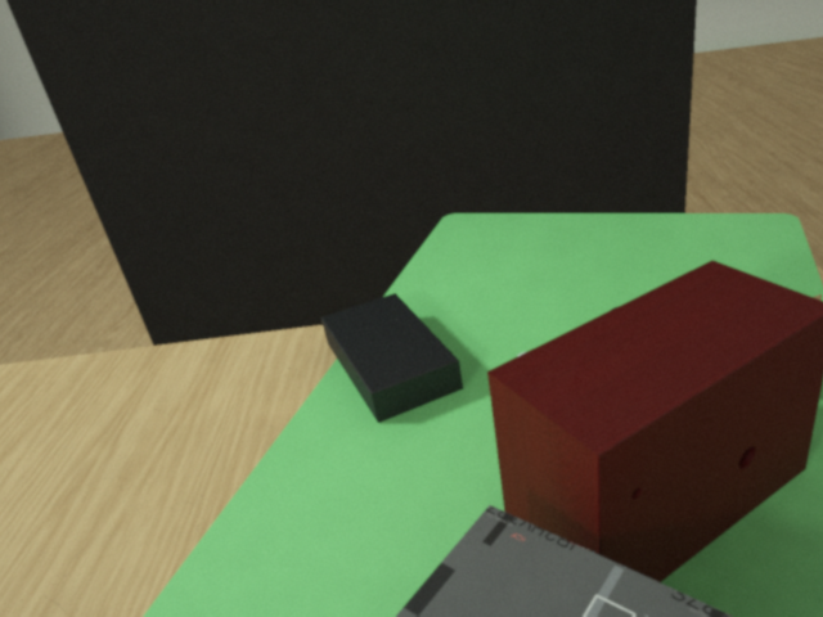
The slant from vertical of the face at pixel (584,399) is 90°.
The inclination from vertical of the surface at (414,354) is 90°.
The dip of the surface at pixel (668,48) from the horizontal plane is 90°.
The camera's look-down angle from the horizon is 29°.
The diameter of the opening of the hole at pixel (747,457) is 1.3 cm.
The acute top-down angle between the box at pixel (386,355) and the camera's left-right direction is 67°.
